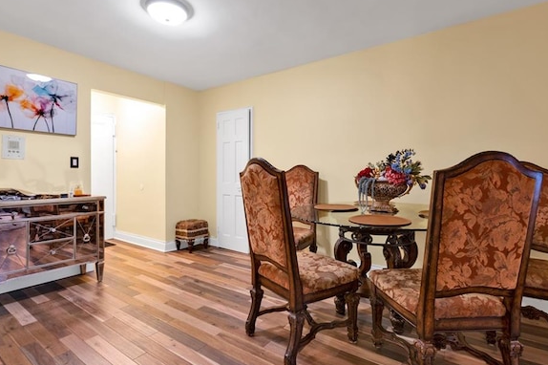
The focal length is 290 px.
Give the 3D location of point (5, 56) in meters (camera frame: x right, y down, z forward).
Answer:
(-2.51, -1.17, 2.64)

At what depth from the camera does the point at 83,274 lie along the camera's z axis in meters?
3.15

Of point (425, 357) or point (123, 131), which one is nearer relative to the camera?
point (425, 357)

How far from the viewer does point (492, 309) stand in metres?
1.33

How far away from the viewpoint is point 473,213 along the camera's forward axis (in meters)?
1.20

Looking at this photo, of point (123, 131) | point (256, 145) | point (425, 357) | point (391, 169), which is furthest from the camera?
point (123, 131)

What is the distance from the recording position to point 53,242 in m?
2.60

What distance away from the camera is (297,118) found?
3.60 m

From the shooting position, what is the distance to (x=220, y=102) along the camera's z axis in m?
4.34

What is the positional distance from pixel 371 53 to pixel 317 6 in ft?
3.37

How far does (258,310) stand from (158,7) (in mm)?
2363

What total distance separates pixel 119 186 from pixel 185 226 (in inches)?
64.3

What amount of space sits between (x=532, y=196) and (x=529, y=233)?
0.53 ft

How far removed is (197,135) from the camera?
460 cm

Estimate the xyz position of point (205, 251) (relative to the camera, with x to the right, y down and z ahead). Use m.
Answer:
(-1.00, 1.01, 4.15)

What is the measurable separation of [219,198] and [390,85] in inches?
108

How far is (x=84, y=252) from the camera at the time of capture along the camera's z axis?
283 cm

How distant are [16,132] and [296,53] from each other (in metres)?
2.91

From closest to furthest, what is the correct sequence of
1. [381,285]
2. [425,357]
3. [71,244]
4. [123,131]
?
1. [425,357]
2. [381,285]
3. [71,244]
4. [123,131]

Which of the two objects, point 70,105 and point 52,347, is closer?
point 52,347

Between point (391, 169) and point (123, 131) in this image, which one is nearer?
point (391, 169)

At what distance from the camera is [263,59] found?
334cm

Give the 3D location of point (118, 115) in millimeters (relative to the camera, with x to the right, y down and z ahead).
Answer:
(-2597, -1125, 4760)
